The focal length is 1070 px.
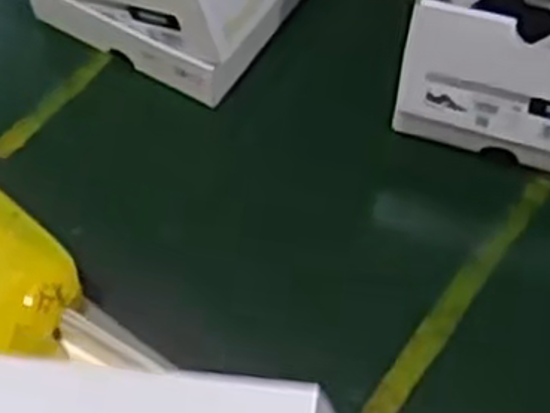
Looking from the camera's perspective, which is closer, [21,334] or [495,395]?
[21,334]

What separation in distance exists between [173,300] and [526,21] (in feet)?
1.162

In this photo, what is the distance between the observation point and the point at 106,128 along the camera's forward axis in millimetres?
865

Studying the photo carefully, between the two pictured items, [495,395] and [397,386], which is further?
[495,395]

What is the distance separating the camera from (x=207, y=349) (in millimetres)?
893

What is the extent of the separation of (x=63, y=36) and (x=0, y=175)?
0.141 metres

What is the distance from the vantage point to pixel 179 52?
0.837 meters

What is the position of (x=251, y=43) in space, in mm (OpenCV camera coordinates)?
(-20, -135, 880)

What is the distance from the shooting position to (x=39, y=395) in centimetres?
48.4

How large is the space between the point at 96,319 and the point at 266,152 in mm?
228

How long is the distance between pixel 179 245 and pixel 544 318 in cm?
29.2

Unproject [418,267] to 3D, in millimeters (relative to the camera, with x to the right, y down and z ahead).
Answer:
(117, 49, 899)

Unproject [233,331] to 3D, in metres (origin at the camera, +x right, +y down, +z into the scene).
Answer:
(-0.036, 0.104, 0.900)

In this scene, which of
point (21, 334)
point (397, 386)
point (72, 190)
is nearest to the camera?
point (21, 334)

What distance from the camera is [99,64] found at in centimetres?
89.3

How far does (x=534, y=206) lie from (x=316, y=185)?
17.9 centimetres

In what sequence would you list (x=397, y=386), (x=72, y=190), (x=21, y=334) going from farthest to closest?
(x=72, y=190) > (x=397, y=386) > (x=21, y=334)

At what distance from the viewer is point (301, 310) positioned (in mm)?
909

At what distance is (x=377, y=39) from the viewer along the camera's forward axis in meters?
0.911

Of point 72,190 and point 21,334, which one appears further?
point 72,190

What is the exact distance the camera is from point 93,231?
0.852 m

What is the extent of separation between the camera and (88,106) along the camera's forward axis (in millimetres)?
870

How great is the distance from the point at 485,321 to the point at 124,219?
296 millimetres
